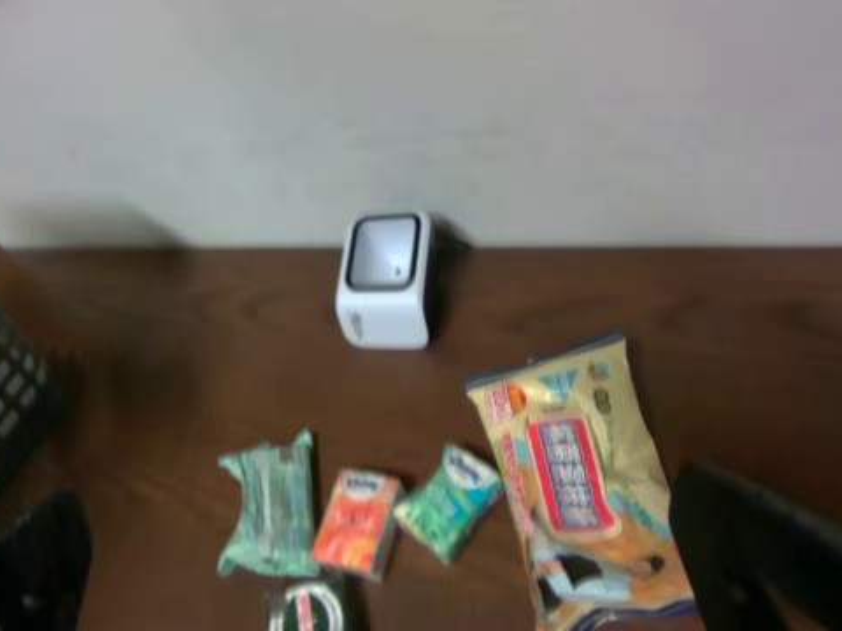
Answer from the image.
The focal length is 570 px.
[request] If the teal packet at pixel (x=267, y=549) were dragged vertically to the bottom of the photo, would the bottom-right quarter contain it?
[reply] No.
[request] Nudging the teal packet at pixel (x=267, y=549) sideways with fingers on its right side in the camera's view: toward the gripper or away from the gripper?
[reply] Away from the gripper.
